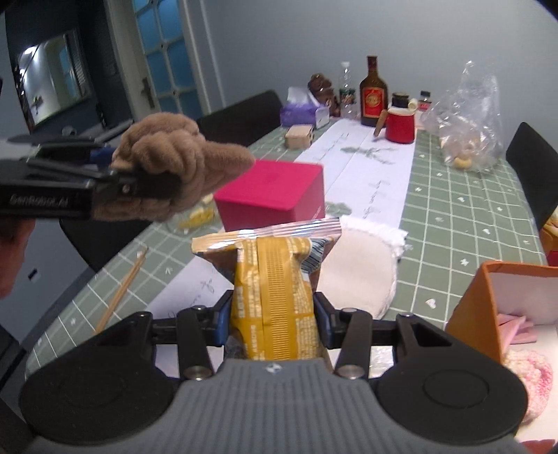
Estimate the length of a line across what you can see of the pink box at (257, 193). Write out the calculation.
Physical span: about 15.2 cm
Edges: (215, 200), (323, 183)
Span in pixels = sqrt((323 - 215)^2 + (200 - 183)^2) = 109 px
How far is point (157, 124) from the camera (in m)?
0.140
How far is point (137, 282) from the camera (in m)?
0.410
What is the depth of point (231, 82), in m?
1.144
